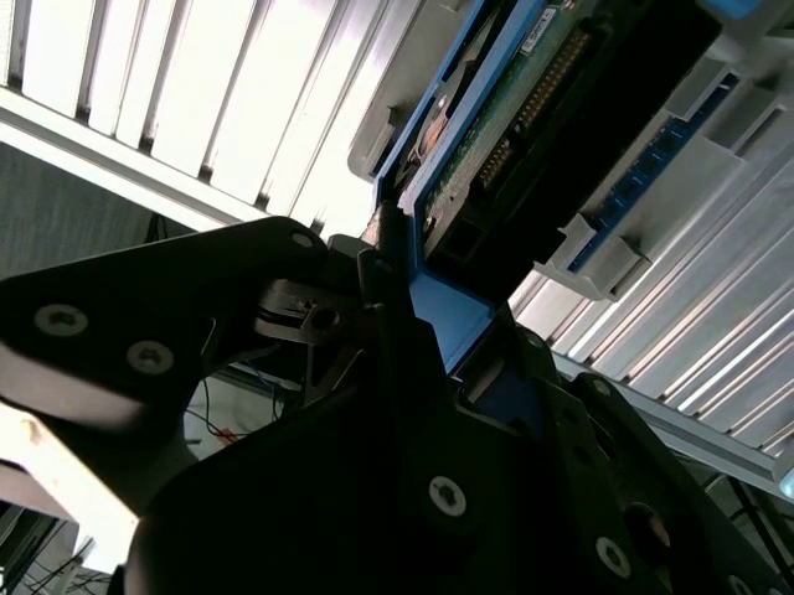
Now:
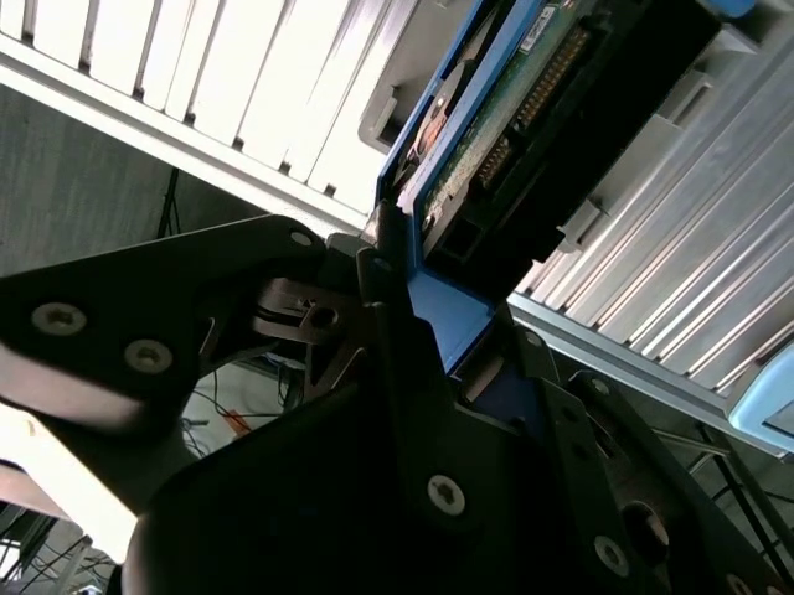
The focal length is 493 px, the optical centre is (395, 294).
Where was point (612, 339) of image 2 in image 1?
[644, 393]
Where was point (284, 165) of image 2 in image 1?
[261, 198]
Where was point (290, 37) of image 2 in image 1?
[264, 49]
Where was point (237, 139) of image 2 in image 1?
[204, 168]
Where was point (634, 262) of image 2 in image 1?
[673, 310]
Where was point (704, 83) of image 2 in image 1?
[777, 105]
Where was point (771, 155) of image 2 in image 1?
out of view
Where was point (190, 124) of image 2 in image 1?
[147, 152]
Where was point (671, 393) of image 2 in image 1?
[710, 452]
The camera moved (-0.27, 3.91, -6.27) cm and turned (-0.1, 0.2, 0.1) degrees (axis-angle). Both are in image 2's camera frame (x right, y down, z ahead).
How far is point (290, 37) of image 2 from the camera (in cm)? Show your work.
Same point in image 1: (264, 49)
Lens distortion: small
Without the rotation = (264, 49) rotated by (0.1, -0.2, -0.1) degrees = (262, 48)
Disparity in x = 262 - 290 = -28 px
Pixels from centre = 262 - 395 = -133 px
Depth = (focal length × move right - pixels from centre × move ahead) / disparity = (493 × (-0.27) - (-133) × (-6.27)) / (-28) = (-133.11 - 833.91) / (-28) = -967.02 / (-28) = 34.5 cm
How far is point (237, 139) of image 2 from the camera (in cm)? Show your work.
Same point in image 1: (204, 168)
Lens distortion: small
Without the rotation = (204, 168) rotated by (0.1, -0.2, -0.1) degrees = (202, 167)
Disparity in x = 202 - 237 = -35 px
Pixels from centre = 202 - 395 = -193 px
Depth = (focal length × move right - pixels from centre × move ahead) / disparity = (493 × (-0.27) - (-193) × (-6.27)) / (-35) = (-133.11 - 1210.11) / (-35) = -1343.22 / (-35) = 38.4 cm
